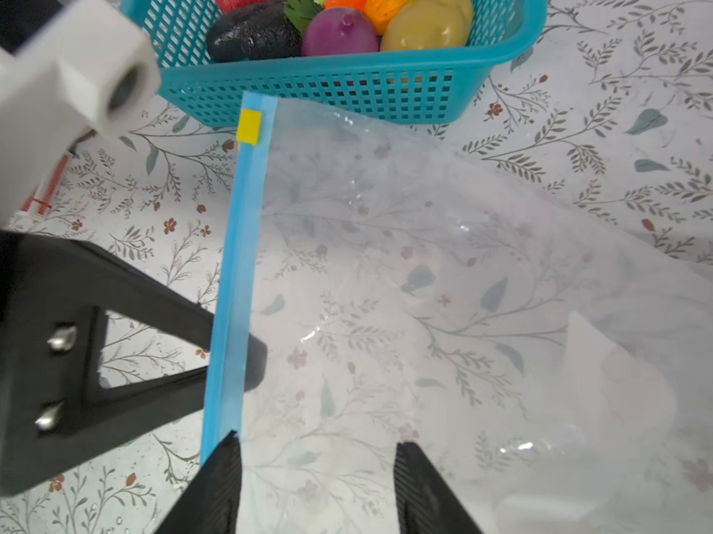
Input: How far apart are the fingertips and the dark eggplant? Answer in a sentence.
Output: The dark eggplant sits 370 mm from the gripper's fingertips.
